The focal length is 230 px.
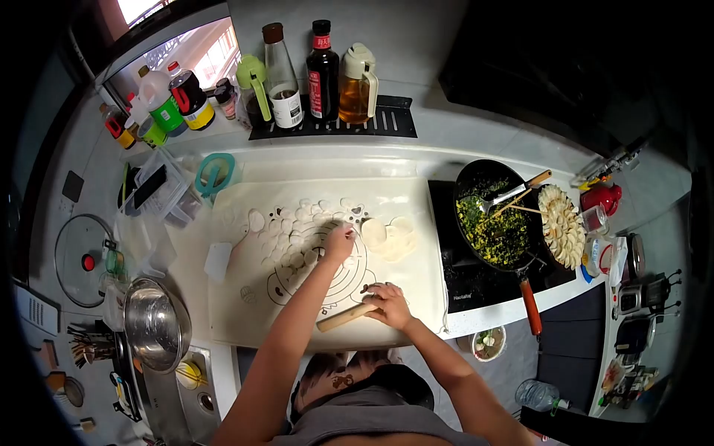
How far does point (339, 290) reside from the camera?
61.1cm

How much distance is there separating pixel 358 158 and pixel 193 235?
598 mm

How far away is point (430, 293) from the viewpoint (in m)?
0.61

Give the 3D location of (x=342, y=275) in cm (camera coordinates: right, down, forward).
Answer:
(-4.0, 14.1, 62.4)

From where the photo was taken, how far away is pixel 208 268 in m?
0.58

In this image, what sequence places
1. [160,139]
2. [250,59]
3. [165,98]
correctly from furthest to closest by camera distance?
[160,139] > [165,98] > [250,59]

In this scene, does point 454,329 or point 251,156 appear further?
point 251,156

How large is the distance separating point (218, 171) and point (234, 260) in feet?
0.92

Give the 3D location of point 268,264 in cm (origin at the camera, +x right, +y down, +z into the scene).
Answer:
(-25.0, 11.3, 61.1)

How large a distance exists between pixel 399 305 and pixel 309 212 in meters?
0.36

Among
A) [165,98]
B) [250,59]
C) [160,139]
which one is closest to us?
[250,59]

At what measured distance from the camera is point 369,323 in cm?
55.9

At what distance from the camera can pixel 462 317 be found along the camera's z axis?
59.9 cm

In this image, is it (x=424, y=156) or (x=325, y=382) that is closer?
(x=325, y=382)

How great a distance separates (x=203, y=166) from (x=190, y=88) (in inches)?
10.29

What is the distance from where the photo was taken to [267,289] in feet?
1.94

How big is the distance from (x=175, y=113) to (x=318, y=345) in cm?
82.1

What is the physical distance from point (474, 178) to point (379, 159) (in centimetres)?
31.1

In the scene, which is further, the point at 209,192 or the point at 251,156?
the point at 251,156

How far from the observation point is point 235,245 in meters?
0.61

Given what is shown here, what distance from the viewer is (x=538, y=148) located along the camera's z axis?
740 millimetres

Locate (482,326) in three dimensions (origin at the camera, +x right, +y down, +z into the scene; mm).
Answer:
(400, 322, 598)

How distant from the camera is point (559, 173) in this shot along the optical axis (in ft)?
2.58
